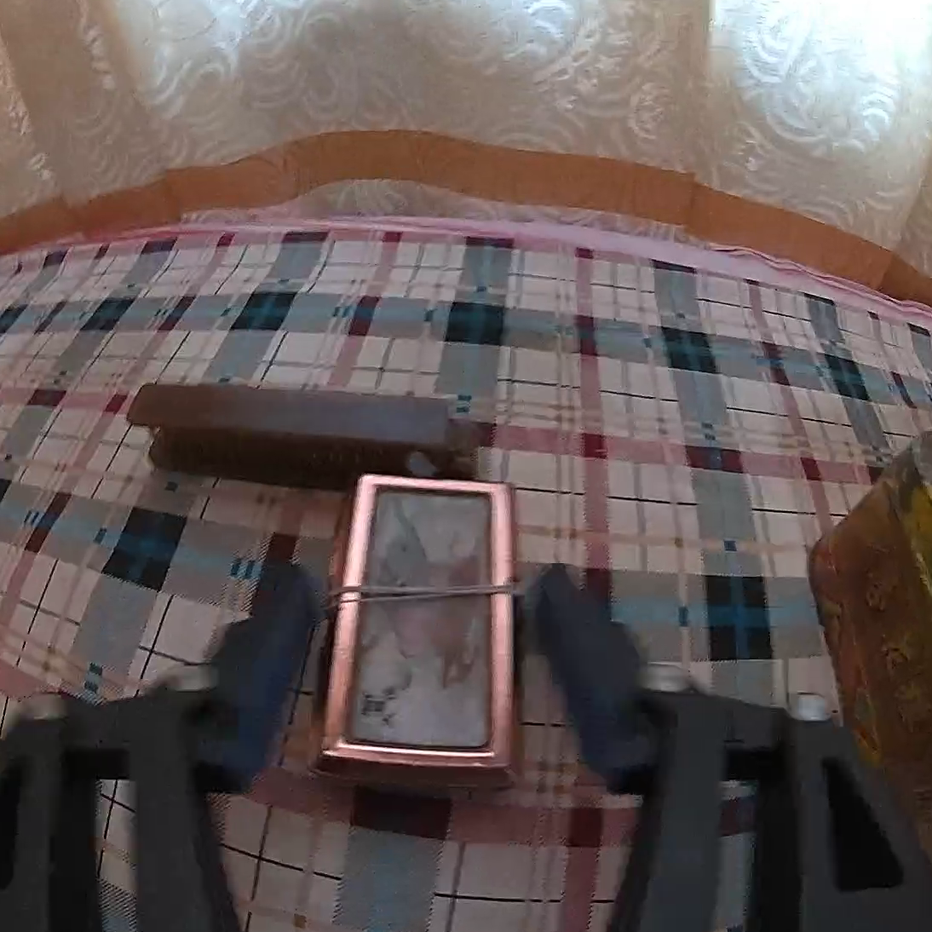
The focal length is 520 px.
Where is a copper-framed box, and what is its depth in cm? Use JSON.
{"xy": [474, 763], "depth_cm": 8.7}
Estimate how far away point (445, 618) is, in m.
0.11
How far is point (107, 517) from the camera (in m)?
0.14
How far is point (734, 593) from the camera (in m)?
0.12
